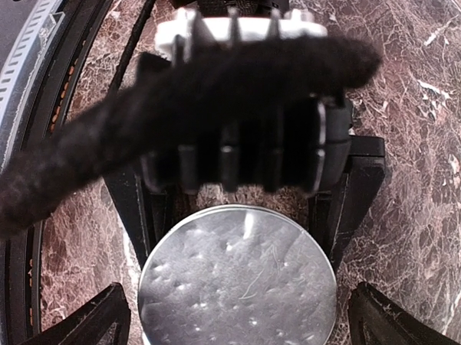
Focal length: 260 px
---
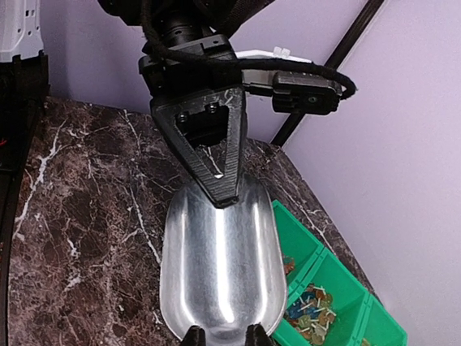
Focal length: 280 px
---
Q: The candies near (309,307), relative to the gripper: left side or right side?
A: right
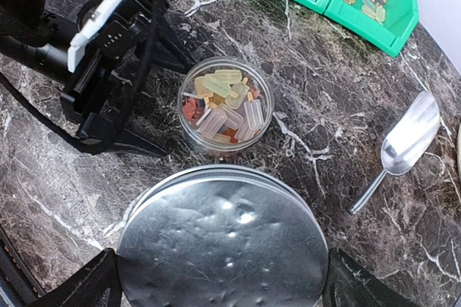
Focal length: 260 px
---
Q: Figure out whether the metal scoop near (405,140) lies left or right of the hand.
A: right
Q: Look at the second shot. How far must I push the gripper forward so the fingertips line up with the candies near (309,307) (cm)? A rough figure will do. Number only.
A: 24
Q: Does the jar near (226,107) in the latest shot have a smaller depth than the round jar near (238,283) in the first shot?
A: Nope.
